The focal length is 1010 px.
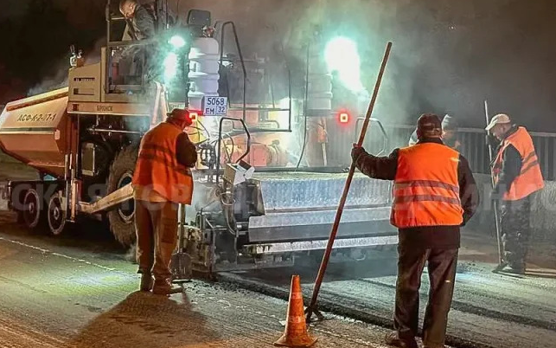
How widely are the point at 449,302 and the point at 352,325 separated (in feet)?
3.14

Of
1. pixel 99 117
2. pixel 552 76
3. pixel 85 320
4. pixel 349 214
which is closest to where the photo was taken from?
pixel 85 320

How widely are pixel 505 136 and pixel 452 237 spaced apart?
3.65 m

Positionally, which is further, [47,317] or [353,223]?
[353,223]

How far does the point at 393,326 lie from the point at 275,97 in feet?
13.7

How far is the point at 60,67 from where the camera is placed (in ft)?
135

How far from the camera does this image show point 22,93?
42807 mm

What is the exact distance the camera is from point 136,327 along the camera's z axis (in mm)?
7228

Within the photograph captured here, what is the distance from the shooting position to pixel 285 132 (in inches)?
421

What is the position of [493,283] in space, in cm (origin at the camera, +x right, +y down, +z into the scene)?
(198, 100, 926)

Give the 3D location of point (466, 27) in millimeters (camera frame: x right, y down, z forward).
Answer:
(3686, -2866, 19621)

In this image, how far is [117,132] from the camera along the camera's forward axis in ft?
36.2

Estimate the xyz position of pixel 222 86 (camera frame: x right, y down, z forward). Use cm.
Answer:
(-58, -92, 1059)

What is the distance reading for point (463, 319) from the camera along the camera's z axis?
24.8 ft

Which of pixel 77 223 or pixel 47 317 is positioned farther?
pixel 77 223

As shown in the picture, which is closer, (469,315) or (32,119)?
(469,315)

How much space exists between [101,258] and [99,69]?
2.03 metres

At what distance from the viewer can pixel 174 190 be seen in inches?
341

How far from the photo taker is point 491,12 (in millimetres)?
19399

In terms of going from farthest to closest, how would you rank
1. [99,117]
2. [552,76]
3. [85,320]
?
[552,76]
[99,117]
[85,320]

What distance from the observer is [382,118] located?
1334cm

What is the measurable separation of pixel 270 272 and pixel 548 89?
12.6m

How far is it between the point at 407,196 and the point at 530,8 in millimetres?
14112
